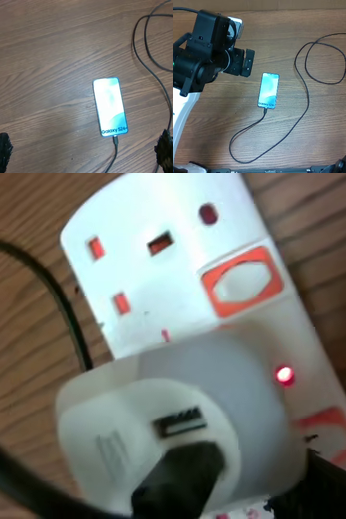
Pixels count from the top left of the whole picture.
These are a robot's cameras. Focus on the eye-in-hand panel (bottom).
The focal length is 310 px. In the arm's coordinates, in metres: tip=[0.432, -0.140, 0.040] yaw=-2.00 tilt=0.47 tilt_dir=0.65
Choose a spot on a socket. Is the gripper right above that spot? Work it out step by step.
Socket: at (161, 259)
Where the gripper would land: (127, 459)
Error right in the picture ≈ 0.000 m
Error up in the picture ≈ 0.060 m
Picture right, in the arm's axes = (cos(yaw), sin(yaw)) = (cos(-2.00), sin(-2.00)) = (-0.416, -0.909)
Picture up, in the arm's axes = (-sin(yaw), cos(yaw)) = (0.909, -0.416)
Move = error right × picture right + error up × picture up = 0.000 × (-0.416, -0.909) + 0.060 × (0.909, -0.416) = (0.055, -0.025) m
Target = tip + move = (0.432, -0.140) + (0.055, -0.025) = (0.487, -0.165) m
Length of the move = √(0.055² + (-0.025)²) = 0.060 m
Lined up (within 0.02 m)? 0.060 ≥ 0.02, so no
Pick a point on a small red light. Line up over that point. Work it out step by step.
Small red light: at (285, 374)
Where the gripper would land: (127, 459)
Error right in the picture ≈ 0.041 m
Error up in the picture ≈ 0.025 m
Picture right, in the arm's axes = (cos(yaw), sin(yaw)) = (cos(-2.00), sin(-2.00)) = (-0.416, -0.909)
Picture up, in the arm's axes = (-sin(yaw), cos(yaw)) = (0.909, -0.416)
Move = error right × picture right + error up × picture up = 0.041 × (-0.416, -0.909) + 0.025 × (0.909, -0.416) = (0.006, -0.048) m
Target = tip + move = (0.432, -0.140) + (0.006, -0.048) = (0.438, -0.188) m
Length of the move = √(0.006² + (-0.048)²) = 0.048 m
Lined up to begin with (within 0.02 m)? 0.048 ≥ 0.02, so no
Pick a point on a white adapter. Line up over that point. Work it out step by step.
White adapter: at (149, 404)
Where the gripper would land: (127, 459)
Error right in the picture ≈ 0.010 m
Error up in the picture ≈ 0.024 m
Picture right, in the arm's axes = (cos(yaw), sin(yaw)) = (cos(-2.00), sin(-2.00)) = (-0.416, -0.909)
Picture up, in the arm's axes = (-sin(yaw), cos(yaw)) = (0.909, -0.416)
Move = error right × picture right + error up × picture up = 0.010 × (-0.416, -0.909) + 0.024 × (0.909, -0.416) = (0.018, -0.019) m
Target = tip + move = (0.432, -0.140) + (0.018, -0.019) = (0.450, -0.159) m
Length of the move = √(0.018² + (-0.019)²) = 0.026 m
Lined up to begin with (within 0.02 m)? 0.026 ≥ 0.02, so no
